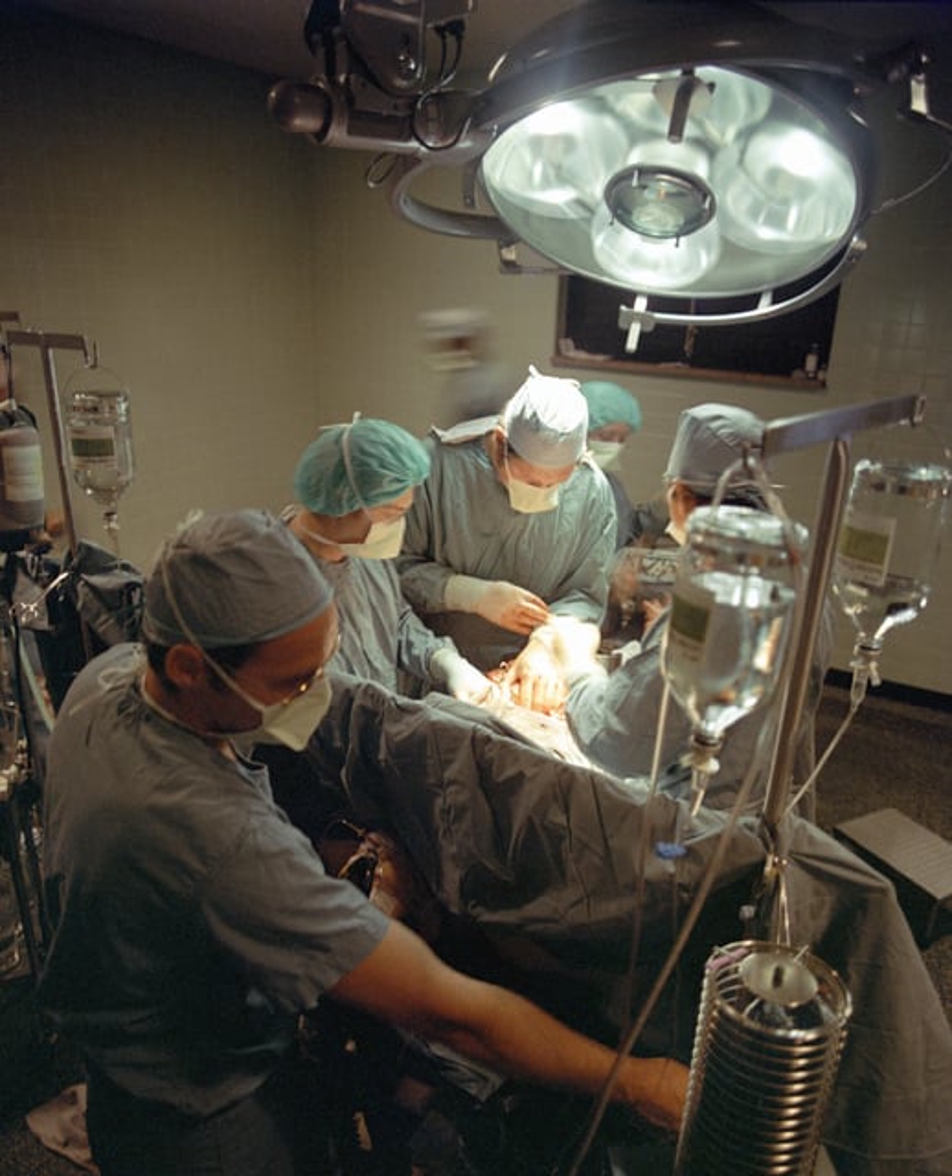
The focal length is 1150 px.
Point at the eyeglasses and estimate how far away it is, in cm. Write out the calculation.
Location: (307, 680)
Opposite edges: (272, 704), (339, 647)
Size in pixels = √((339 - 272)² + (704 - 647)²) = 88 px
True size ≈ 12.0 cm
Depth = focal length × true size / size in pixels = 1150 × 12.0 / 88 = 156.8 cm
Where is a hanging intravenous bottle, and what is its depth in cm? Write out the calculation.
Location: (728, 621)
Opposite edges: (695, 805), (750, 508)
Size in pixels = √((750 - 695)² + (805 - 508)²) = 302 px
True size ≈ 29.2 cm
Depth = focal length × true size / size in pixels = 1150 × 29.2 / 302 = 111.2 cm
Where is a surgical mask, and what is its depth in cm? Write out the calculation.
Location: (272, 713)
Opposite edges: (162, 579), (311, 734)
Size in pixels = √((311 - 162)² + (734 - 579)²) = 215 px
True size ≈ 29.6 cm
Depth = focal length × true size / size in pixels = 1150 × 29.6 / 215 = 158.3 cm
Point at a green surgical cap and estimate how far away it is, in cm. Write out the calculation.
Location: (232, 583)
Opposite edges: (146, 598), (317, 568)
Size in pixels = √((317 - 146)² + (598 - 568)²) = 174 px
True size ≈ 22.5 cm
Depth = focal length × true size / size in pixels = 1150 × 22.5 / 174 = 148.7 cm
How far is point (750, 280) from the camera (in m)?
1.409
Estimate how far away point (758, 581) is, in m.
1.113
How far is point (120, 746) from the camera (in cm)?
148.0
